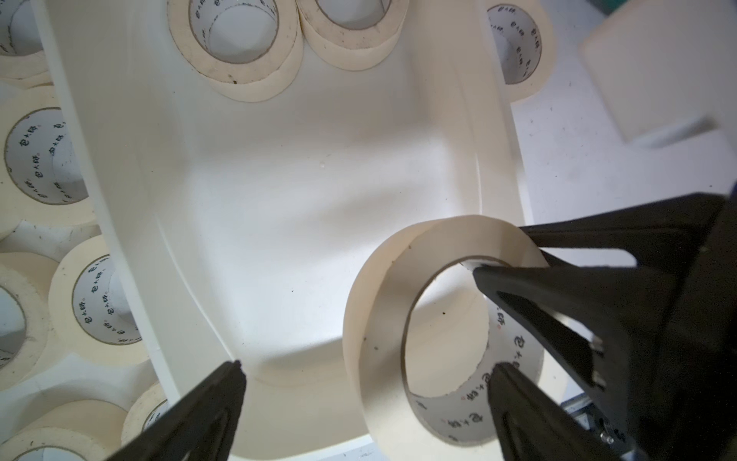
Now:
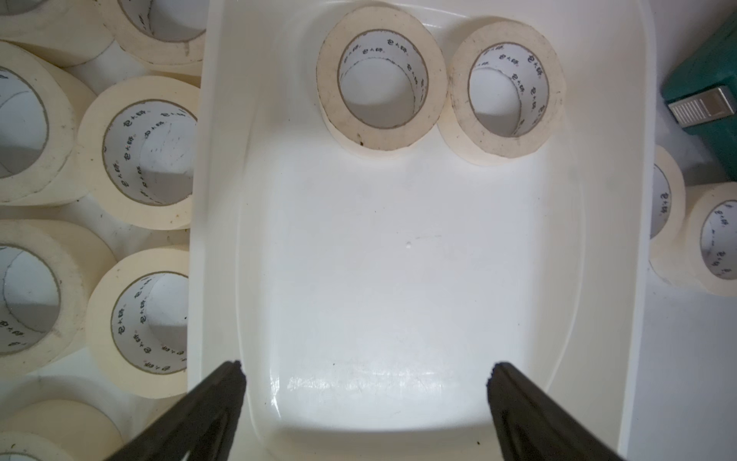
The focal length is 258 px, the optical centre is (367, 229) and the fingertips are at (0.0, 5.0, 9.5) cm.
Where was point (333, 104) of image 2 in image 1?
[196, 57]
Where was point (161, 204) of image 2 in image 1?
[79, 200]
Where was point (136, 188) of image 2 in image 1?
[57, 198]
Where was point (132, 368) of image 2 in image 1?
[108, 346]
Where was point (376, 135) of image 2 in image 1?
[245, 70]
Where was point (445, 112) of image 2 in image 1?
[306, 28]
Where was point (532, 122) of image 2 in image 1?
[387, 7]
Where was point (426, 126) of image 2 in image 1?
[287, 45]
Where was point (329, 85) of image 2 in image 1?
[187, 40]
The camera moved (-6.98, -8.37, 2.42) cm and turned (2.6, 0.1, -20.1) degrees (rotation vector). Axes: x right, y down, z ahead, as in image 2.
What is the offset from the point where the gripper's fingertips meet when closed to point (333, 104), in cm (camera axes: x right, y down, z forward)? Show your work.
Match in image 1: (196, 57)
Lens distortion: small
With the camera's turn undone = (196, 57) rotated by (-2.6, -0.1, 20.1) degrees = (266, 27)
Parallax in y = 27 − 104 = -77 px
Pixels from centre = 27 − 229 = -202 px
Depth = (focal length × move down − pixels from centre × move ahead) / parallax = (258 × (-8.37) − (-202) × 2.42) / (-77) = (-2159.46 − (-488.84)) / (-77) = -1670.62 / (-77) = 21.7 cm
Right of the camera ≈ -2.9 cm
Down from the camera ≈ -9.8 cm
Offset = (right, down, depth) − fingertips = (-2.9, -9.8, 21.7) − (0.0, 5.0, 9.5) = (-2.9, -14.8, 12.2) cm
Would closing now pinch that exact spot? no
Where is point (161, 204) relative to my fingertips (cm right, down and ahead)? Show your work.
Match in image 1: (79, 200)
Lens distortion: small
With the camera's turn undone = (79, 200) rotated by (-2.6, -0.1, 20.1) degrees = (107, 115)
Parallax in y = 115 − 204 = -89 px
Pixels from centre = 115 − 229 = -114 px
Depth = (focal length × move down − pixels from centre × move ahead) / parallax = (258 × (-8.37) − (-114) × 2.42) / (-89) = (-2159.46 − (-275.88)) / (-89) = -1883.58 / (-89) = 21.2 cm
Right of the camera ≈ -17.0 cm
Down from the camera ≈ -1.9 cm
Offset = (right, down, depth) − fingertips = (-17.0, -1.9, 21.2) − (0.0, 5.0, 9.5) = (-17.0, -6.9, 11.7) cm
Would closing now pinch that exact spot? no
